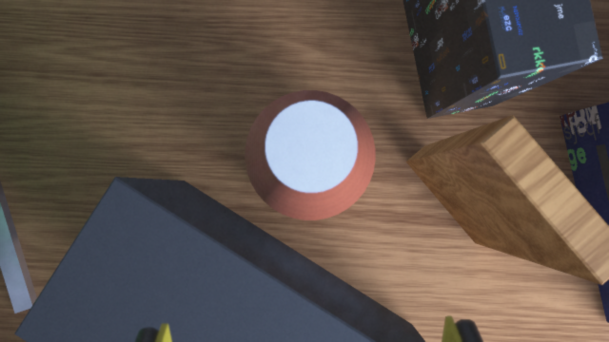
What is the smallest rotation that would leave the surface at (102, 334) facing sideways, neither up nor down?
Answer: 90°
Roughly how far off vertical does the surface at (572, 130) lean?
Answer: 0°
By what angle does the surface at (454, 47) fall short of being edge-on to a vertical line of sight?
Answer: 0°
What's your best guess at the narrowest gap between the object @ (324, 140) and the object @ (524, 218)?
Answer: 3 cm
